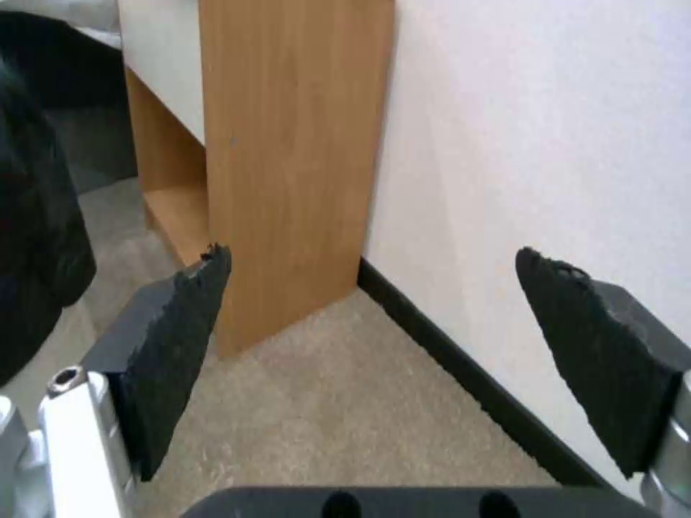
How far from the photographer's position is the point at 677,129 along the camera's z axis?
33.9 cm

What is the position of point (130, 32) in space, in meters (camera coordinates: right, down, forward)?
(-0.370, -0.298, 0.602)

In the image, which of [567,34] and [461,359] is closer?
[567,34]

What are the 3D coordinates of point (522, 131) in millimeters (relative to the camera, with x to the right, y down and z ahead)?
(229, -126, 449)

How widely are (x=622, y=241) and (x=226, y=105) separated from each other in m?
0.483

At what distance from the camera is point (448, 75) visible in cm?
51.1

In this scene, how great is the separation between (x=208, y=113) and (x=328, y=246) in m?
0.291

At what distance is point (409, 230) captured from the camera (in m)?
0.640

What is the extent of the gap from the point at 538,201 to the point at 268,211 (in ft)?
1.246

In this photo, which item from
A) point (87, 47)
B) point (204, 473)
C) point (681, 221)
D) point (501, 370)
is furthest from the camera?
point (87, 47)

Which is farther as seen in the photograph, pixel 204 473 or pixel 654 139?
pixel 204 473

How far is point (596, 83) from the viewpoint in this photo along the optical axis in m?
0.379

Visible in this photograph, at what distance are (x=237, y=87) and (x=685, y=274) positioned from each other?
1.715ft

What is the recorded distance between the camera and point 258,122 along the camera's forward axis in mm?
474

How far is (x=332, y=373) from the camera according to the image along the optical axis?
0.598m

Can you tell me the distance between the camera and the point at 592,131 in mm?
391

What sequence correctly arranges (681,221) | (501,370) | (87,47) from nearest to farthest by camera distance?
(681,221)
(501,370)
(87,47)

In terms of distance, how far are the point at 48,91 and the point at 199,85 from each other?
50.1 centimetres

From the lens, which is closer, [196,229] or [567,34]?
[567,34]

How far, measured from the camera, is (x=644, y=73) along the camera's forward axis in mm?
347

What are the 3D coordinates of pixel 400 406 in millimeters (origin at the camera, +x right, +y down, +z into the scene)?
(91, 178, 570)

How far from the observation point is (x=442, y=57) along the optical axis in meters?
0.510

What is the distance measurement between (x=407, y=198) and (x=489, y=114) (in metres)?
0.186
